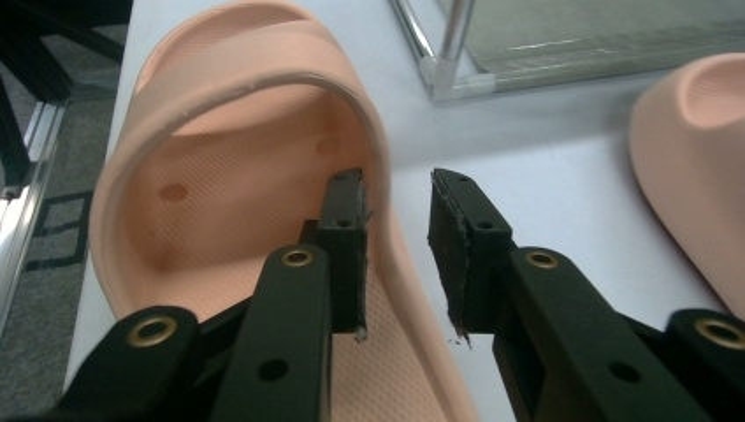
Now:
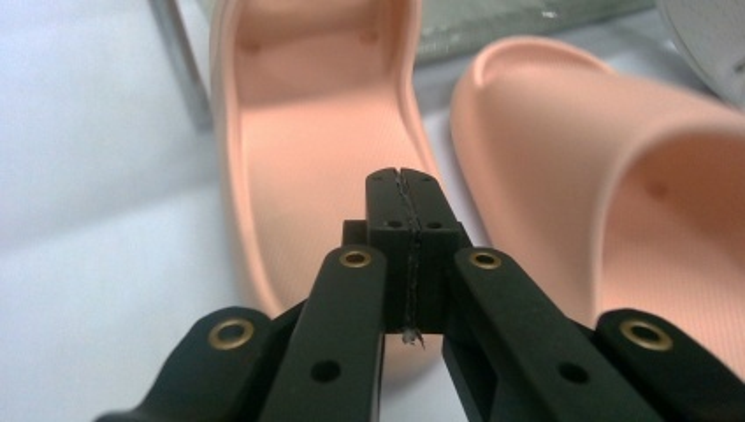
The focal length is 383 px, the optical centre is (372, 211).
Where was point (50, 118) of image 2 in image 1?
hidden
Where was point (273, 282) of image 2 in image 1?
hidden
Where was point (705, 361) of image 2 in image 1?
on the gripper
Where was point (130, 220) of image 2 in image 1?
hidden
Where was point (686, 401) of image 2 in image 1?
on the gripper
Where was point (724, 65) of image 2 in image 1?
out of view
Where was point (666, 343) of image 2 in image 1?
on the gripper
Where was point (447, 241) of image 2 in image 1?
on the gripper
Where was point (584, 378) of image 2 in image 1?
on the gripper
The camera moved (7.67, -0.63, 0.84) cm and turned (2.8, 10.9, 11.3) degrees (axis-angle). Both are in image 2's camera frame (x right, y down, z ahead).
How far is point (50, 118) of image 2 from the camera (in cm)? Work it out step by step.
Same point in image 1: hidden, so can't triangulate
Depth ≈ 20.1 cm
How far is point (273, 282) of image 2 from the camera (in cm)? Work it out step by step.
Same point in image 1: hidden, so can't triangulate
Depth ≈ 15.2 cm
